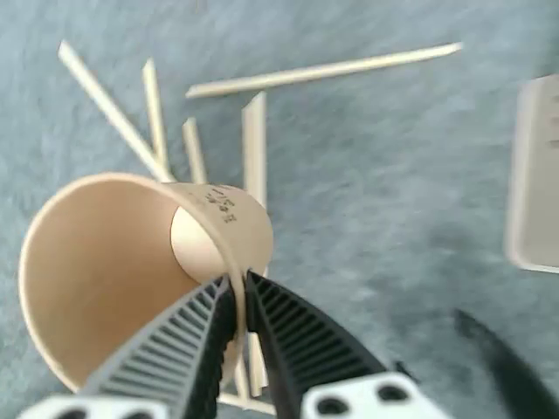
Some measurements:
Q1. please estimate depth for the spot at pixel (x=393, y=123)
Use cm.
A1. 26.4cm

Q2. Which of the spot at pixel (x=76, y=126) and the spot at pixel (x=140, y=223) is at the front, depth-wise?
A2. the spot at pixel (x=140, y=223)

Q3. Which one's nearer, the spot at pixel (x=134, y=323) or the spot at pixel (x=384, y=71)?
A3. the spot at pixel (x=134, y=323)

